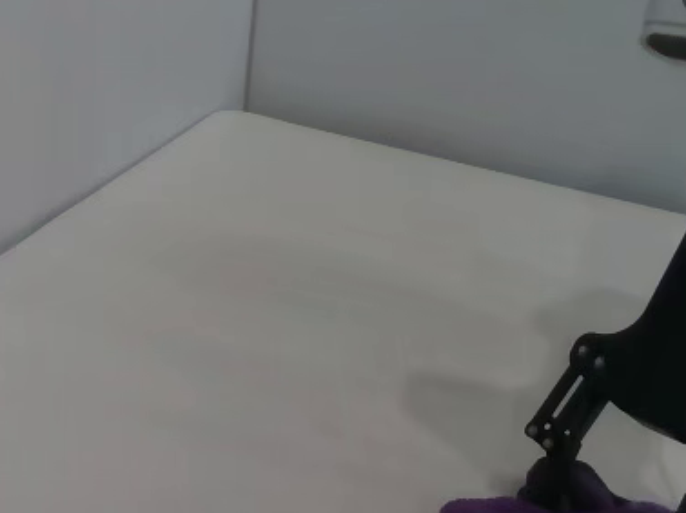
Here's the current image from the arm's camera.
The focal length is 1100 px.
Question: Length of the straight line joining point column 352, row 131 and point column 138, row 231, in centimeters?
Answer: 28.2

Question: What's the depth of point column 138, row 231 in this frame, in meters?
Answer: 0.695

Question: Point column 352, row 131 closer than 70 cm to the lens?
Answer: Nope

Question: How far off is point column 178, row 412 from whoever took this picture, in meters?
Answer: 0.528

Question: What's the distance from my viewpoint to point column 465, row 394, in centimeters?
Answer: 58.1

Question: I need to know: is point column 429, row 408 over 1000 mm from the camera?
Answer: Nope

